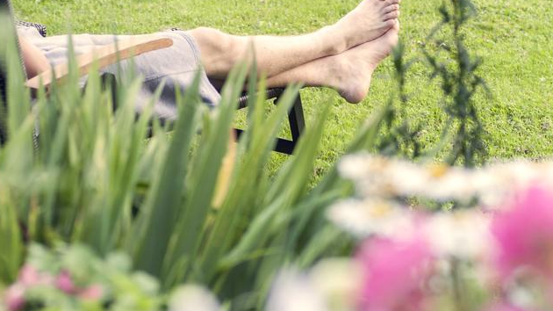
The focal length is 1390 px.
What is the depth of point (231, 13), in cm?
541.0
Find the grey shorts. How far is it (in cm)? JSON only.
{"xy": [146, 66], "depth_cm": 360.9}
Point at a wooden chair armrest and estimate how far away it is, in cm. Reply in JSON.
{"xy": [98, 59], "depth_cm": 303.5}
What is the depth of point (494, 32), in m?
5.12
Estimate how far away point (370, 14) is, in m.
4.19
